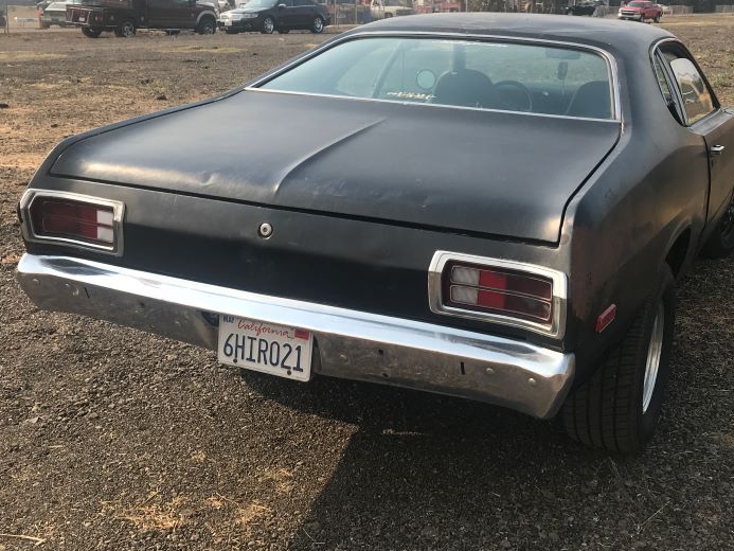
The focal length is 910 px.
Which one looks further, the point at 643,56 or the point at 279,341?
the point at 643,56

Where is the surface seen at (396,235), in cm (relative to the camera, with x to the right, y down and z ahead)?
(8, -11, 250)

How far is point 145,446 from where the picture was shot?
3.22 m

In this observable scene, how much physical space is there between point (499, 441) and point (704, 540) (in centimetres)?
81

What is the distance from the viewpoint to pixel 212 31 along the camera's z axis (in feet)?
101

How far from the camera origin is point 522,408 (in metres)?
2.41

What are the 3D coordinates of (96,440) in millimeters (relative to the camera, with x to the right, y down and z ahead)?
(-926, 563, 3250)

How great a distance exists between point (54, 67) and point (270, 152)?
15593mm

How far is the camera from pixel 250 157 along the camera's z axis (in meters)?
2.90

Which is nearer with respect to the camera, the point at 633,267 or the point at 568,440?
the point at 633,267

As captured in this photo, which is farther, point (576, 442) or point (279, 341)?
point (576, 442)

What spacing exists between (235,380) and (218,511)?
3.15 feet

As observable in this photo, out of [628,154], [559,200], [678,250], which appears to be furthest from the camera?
[678,250]

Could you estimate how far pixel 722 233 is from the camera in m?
5.11

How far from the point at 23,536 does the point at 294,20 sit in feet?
102

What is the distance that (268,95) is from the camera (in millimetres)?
3811

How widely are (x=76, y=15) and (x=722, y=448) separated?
1099 inches

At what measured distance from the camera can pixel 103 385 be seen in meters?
3.67

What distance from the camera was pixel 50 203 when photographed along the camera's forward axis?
9.90 feet

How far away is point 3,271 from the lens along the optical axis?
16.4ft

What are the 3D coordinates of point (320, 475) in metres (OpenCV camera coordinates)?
(-0.15, 0.64, 3.02)

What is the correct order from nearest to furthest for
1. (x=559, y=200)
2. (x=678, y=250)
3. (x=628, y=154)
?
(x=559, y=200)
(x=628, y=154)
(x=678, y=250)

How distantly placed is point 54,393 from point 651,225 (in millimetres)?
2301
